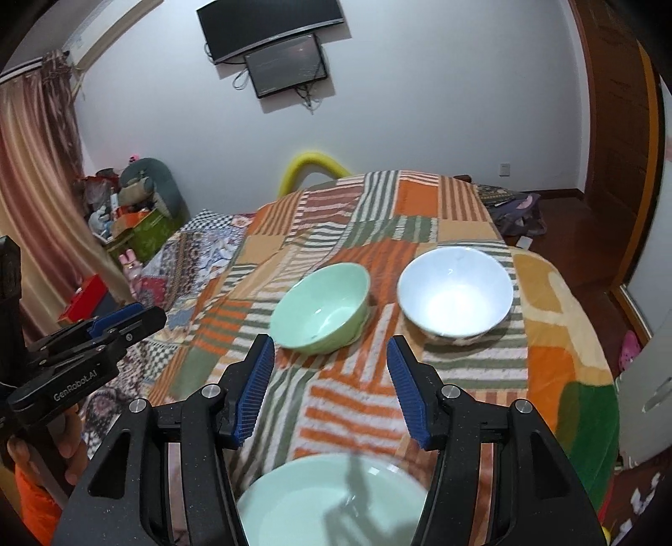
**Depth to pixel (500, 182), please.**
1.373 meters.

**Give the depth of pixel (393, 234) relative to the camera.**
0.485 meters.

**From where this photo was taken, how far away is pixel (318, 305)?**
0.370 meters.

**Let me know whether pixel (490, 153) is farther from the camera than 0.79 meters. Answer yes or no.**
Yes.

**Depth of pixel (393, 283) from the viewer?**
0.351 meters.

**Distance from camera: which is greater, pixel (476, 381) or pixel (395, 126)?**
Pixel (395, 126).

